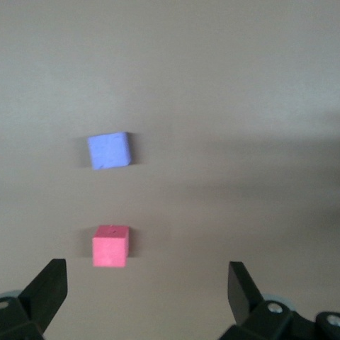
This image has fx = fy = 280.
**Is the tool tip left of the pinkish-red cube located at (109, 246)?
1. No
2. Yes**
1

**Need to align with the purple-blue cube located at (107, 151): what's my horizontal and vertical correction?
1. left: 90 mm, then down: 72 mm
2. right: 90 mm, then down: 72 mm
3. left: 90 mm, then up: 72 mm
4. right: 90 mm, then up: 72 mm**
3

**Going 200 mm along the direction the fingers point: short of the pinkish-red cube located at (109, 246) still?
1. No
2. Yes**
2

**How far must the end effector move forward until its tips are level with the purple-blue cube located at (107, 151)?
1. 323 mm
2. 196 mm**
1

